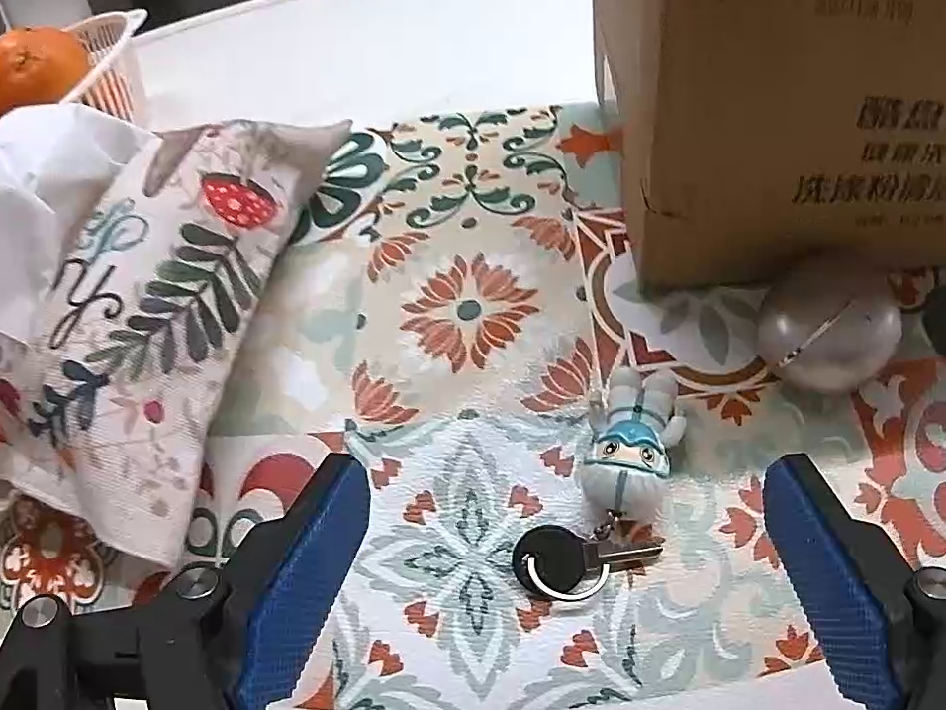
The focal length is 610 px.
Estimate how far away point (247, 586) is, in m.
0.071
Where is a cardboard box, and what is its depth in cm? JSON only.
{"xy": [876, 58], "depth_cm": 15.1}
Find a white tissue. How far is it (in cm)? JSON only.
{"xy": [73, 148], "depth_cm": 17.2}
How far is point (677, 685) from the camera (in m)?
0.146
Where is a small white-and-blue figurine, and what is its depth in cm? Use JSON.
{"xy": [622, 474], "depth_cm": 16.3}
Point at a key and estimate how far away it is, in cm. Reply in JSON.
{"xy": [568, 559], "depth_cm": 16.6}
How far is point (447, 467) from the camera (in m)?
0.192
